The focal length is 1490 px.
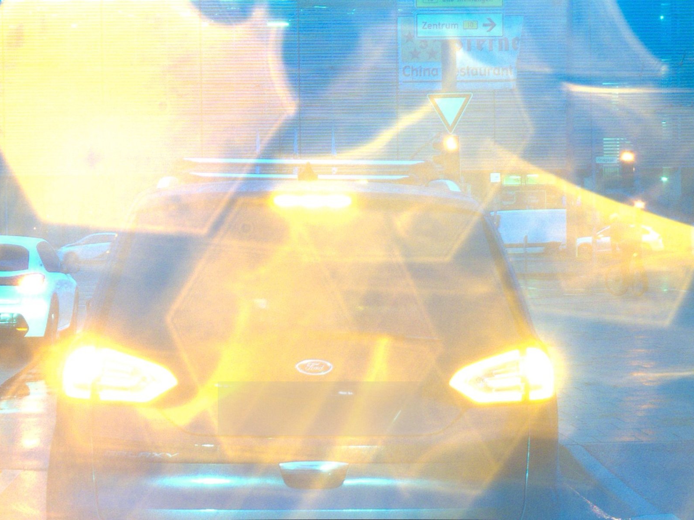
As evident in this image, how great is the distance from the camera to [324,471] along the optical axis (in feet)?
15.4

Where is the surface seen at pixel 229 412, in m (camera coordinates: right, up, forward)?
(-0.37, -0.49, 4.75)

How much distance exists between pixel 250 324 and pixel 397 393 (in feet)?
1.68

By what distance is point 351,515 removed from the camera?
4679 mm

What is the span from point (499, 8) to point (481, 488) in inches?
907

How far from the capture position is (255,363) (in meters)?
4.75

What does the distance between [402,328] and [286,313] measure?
1.24ft

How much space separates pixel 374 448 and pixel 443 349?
0.38 metres

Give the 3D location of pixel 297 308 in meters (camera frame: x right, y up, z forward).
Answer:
(-0.16, -0.15, 4.73)

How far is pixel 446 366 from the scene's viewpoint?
473 cm

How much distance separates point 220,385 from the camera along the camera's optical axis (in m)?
4.74

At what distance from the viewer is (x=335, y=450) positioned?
4.71 metres

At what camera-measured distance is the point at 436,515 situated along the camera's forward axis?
4664mm

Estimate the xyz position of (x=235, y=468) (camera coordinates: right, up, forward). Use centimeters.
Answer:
(-35, -65, 466)

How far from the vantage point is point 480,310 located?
4.73m

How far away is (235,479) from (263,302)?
0.56 m

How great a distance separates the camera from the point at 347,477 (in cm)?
468

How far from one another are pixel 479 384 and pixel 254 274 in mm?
806
